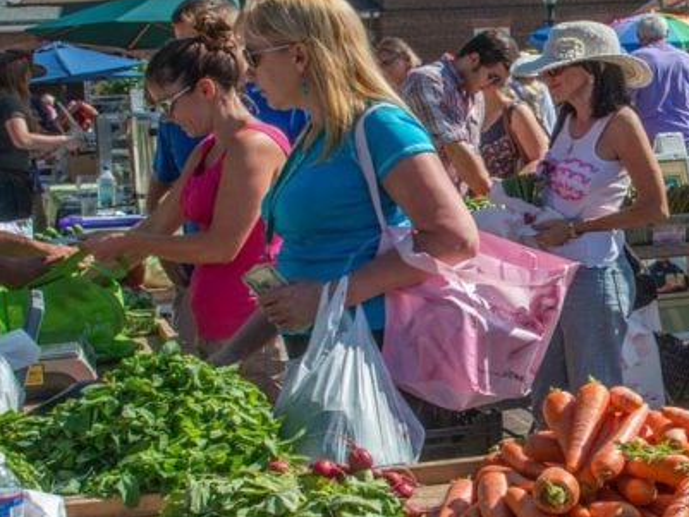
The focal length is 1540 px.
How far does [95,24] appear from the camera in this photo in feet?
39.0

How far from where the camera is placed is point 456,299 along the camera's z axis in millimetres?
4254

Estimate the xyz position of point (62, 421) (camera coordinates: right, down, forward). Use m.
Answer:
(-0.74, 0.43, 4.09)

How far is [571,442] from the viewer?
3766mm

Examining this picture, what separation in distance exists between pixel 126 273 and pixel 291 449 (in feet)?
6.08

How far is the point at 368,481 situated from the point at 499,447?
0.52 m

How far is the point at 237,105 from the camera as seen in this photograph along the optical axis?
4.90 m

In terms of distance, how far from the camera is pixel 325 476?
3.71 metres

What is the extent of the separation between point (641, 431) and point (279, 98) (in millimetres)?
1305

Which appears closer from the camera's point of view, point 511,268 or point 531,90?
point 511,268

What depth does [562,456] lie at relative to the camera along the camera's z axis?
3.77 metres

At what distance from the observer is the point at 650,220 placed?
5.67 meters

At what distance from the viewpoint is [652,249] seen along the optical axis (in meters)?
7.58

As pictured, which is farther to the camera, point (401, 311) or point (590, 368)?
point (590, 368)

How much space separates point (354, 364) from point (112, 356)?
185 centimetres

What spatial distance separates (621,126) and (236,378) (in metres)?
2.26

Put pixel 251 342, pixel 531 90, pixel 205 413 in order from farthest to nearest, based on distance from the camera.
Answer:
pixel 531 90
pixel 251 342
pixel 205 413

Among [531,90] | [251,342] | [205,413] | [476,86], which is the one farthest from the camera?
[531,90]

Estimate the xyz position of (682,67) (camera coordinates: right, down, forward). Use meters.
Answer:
(2.23, -1.26, 10.12)

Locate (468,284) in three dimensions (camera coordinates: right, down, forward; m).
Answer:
(0.35, 0.07, 4.29)

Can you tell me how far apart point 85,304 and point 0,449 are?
178cm

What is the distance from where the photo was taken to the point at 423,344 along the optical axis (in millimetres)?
4254

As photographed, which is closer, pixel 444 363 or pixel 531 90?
pixel 444 363
